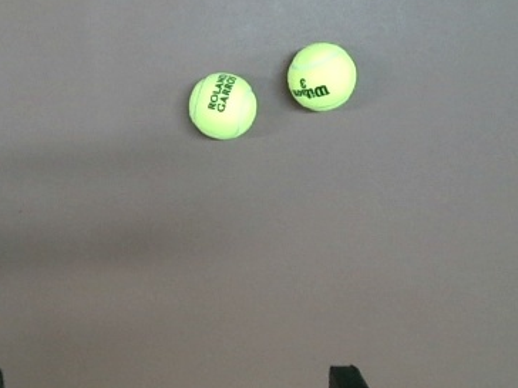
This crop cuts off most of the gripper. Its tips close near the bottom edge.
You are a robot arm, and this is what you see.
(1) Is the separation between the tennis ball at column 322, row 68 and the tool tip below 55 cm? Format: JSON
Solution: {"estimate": true}
